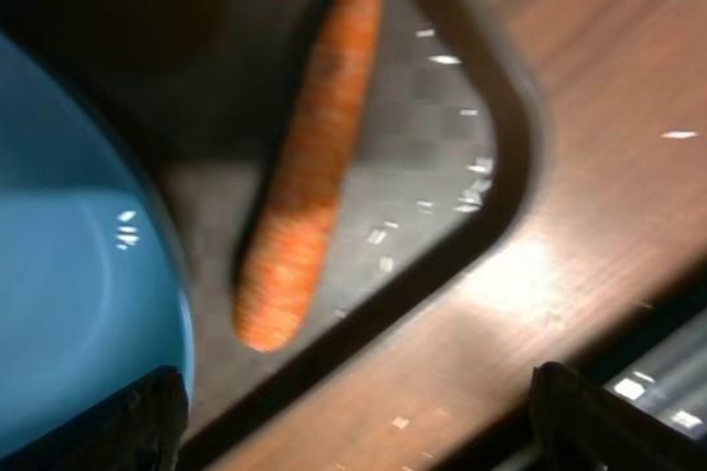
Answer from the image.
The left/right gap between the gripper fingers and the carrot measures 17 mm to the left.
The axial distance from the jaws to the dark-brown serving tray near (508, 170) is 82 mm.
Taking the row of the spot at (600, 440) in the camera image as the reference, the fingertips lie above it.
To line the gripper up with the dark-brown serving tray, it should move 58 mm to the right and 25 mm up.
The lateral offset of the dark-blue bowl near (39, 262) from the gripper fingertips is 114 mm to the left.
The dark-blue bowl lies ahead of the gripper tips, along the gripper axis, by 63 mm.
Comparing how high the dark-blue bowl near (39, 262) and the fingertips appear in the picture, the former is higher.
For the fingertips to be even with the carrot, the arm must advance 60 mm.
